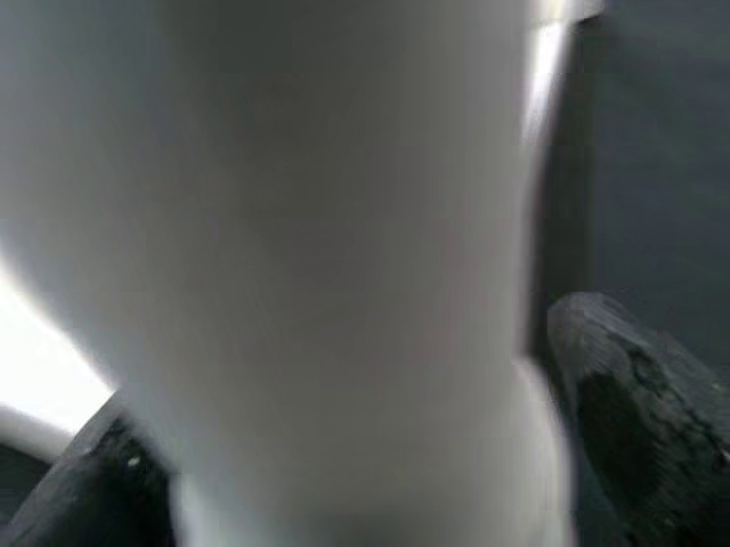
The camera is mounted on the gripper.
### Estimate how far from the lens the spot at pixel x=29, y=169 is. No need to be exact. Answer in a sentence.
It's 10 centimeters away.

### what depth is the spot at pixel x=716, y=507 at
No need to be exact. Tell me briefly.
6 centimeters, roughly.

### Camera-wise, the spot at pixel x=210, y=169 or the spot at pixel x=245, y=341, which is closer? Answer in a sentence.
The closer one is the spot at pixel x=245, y=341.

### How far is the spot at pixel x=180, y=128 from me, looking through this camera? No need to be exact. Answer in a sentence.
I'd estimate 9 centimeters.

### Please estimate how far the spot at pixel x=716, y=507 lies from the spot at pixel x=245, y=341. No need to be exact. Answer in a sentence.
That's roughly 7 centimeters.

